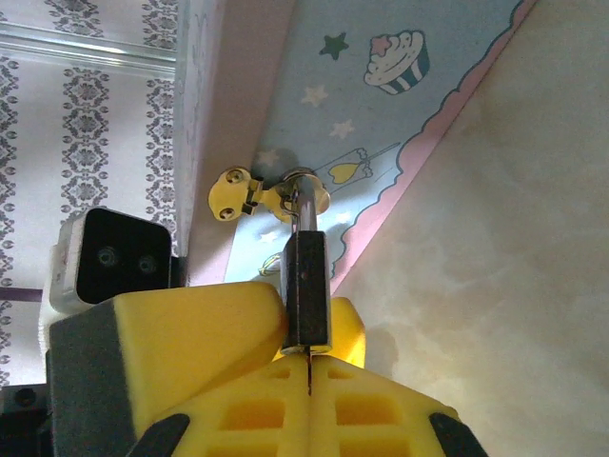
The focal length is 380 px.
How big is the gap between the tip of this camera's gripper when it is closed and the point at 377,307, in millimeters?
69

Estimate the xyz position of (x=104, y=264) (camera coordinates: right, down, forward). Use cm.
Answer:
(-8.2, 1.3, 15.3)

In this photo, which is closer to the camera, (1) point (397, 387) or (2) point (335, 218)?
(1) point (397, 387)

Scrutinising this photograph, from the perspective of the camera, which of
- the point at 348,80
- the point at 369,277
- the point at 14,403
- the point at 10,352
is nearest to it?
the point at 348,80

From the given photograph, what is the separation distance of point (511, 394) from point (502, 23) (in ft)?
0.309

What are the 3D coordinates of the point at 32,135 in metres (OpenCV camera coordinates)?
(-0.454, -0.162, 0.618)

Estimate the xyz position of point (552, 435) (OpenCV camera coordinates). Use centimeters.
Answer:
(5.8, 4.7, 8.7)

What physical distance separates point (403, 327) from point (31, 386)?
12.8 centimetres

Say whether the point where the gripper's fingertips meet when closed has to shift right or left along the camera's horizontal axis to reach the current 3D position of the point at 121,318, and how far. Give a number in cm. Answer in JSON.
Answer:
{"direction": "left", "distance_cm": 4.0}

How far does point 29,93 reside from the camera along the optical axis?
620mm

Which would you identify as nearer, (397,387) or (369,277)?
(397,387)

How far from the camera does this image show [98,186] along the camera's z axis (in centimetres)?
64.9

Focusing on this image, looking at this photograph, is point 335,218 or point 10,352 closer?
point 335,218

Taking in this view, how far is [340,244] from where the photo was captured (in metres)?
0.156

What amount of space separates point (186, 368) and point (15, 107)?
74.0cm

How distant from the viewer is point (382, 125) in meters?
0.110

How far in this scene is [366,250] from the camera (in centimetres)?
16.3

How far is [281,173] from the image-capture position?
11.3 cm

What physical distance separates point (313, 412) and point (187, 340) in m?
0.032

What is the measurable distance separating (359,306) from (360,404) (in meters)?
0.099

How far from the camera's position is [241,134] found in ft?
0.316

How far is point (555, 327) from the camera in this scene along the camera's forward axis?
8.6 cm

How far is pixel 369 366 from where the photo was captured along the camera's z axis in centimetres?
16.1

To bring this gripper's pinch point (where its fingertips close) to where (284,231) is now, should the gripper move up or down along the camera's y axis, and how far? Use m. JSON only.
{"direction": "up", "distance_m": 0.036}

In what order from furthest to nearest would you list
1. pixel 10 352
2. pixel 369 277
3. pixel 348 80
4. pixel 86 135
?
1. pixel 86 135
2. pixel 10 352
3. pixel 369 277
4. pixel 348 80

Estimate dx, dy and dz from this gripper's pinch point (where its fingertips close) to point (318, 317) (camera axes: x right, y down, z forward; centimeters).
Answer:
(0.3, -1.5, -0.2)

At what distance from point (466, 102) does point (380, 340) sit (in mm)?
95
